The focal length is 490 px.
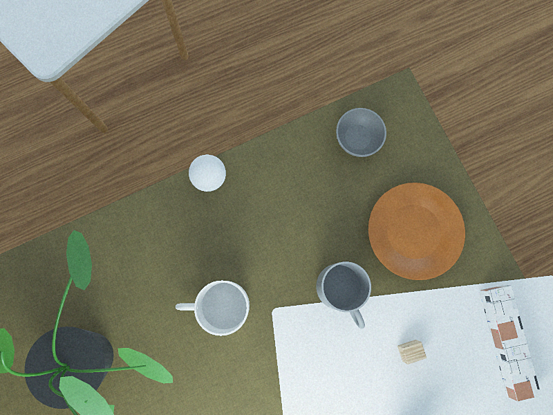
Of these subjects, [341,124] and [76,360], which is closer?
[76,360]

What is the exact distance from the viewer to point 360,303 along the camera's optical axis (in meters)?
0.842

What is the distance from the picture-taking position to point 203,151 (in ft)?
5.538

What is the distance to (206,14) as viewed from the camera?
176.6 centimetres

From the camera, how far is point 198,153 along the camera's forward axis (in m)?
1.687

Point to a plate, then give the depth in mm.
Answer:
[416,231], 921 mm

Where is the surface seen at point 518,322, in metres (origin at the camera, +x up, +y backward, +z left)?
(-0.203, -0.867, -0.425)

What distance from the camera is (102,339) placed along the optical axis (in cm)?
82.9

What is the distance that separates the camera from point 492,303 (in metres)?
0.870

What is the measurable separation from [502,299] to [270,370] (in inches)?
16.90

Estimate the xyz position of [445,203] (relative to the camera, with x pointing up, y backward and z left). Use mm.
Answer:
(7, -920, -316)

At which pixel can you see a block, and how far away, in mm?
(412, 351), 856 mm

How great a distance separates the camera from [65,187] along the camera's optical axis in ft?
5.421

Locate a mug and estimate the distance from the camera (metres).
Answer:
(345, 289), 0.899 metres

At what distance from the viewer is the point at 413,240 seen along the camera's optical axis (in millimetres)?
919

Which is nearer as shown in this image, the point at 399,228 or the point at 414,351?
the point at 414,351

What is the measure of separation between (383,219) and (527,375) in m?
0.362

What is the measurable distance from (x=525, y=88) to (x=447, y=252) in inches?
45.36

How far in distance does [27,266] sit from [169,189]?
0.288m

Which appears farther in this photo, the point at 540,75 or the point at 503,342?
the point at 540,75
